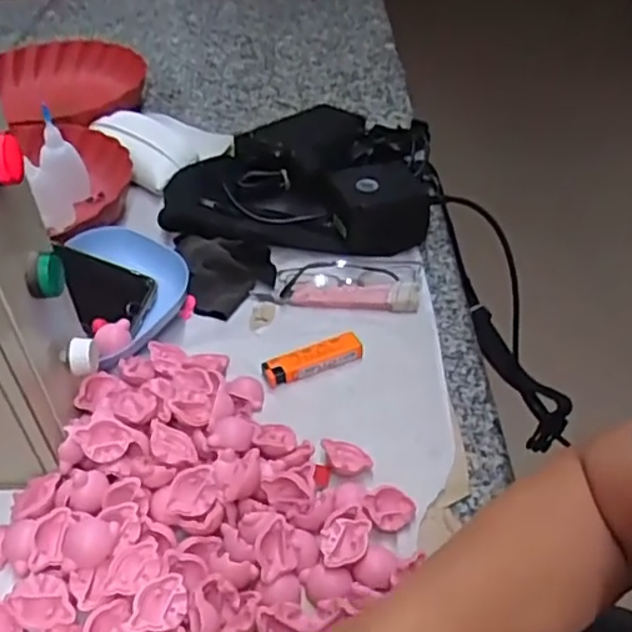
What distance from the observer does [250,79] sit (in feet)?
3.311

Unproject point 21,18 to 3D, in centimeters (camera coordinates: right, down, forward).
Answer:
(-54.5, -55.0, 131.7)

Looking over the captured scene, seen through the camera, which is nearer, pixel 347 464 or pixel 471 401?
pixel 347 464

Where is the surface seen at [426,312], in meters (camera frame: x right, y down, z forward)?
(0.096, -0.002, 0.606)

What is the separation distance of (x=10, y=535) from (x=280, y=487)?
0.167 metres

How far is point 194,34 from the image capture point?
3.854 ft

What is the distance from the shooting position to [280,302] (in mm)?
619

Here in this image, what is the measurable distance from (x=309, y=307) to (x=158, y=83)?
1.881ft

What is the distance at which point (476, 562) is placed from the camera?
343 millimetres

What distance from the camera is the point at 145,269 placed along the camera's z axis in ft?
2.003

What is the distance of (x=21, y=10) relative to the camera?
134.6 cm

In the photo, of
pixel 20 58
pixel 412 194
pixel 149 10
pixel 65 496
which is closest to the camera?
pixel 65 496

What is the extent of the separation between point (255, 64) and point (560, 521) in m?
0.879

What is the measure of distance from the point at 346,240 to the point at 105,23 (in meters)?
0.843

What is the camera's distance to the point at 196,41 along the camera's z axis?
1.143m

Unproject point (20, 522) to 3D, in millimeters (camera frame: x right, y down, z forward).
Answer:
(-183, 128, 420)

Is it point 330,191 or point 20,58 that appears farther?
point 20,58

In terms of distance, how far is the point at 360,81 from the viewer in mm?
986

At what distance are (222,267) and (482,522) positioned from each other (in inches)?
13.83

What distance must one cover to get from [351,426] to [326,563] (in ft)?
0.430

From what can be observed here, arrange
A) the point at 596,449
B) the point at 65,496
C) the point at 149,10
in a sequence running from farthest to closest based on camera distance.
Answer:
1. the point at 149,10
2. the point at 65,496
3. the point at 596,449

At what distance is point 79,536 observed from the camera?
40.5 centimetres

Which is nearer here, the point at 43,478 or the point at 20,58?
the point at 43,478
